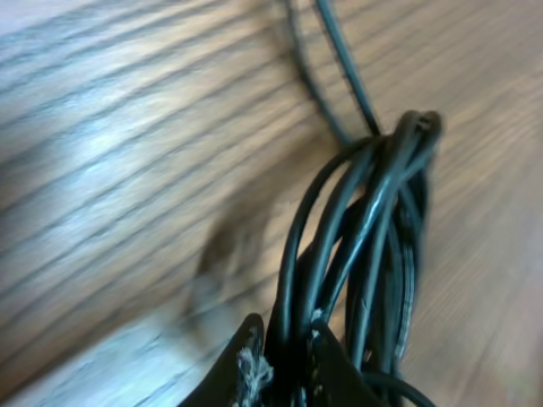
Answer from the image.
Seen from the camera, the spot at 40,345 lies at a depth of 3.5 in.
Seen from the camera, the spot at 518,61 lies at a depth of 9.7 in.
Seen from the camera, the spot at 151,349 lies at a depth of 4.1 in.
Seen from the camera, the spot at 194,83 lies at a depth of 4.1 in.
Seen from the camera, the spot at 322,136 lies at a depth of 5.4 in.
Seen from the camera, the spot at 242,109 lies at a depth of 4.5 in.
